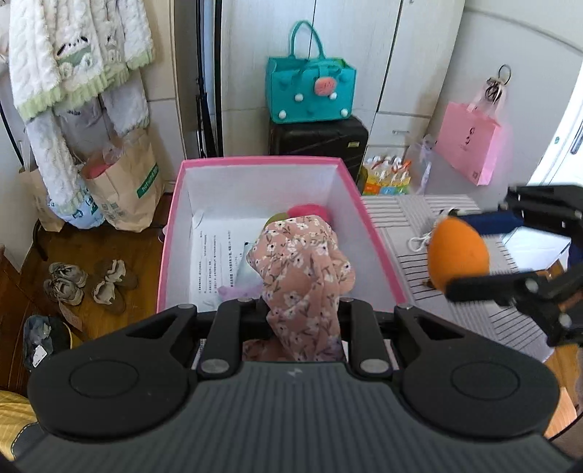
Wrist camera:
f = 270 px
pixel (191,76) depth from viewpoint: 1047 millimetres
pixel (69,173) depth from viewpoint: 579 millimetres
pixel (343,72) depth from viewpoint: 781 millimetres
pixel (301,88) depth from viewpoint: 799 millimetres
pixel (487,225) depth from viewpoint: 143 millimetres
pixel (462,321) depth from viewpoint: 315 millimetres
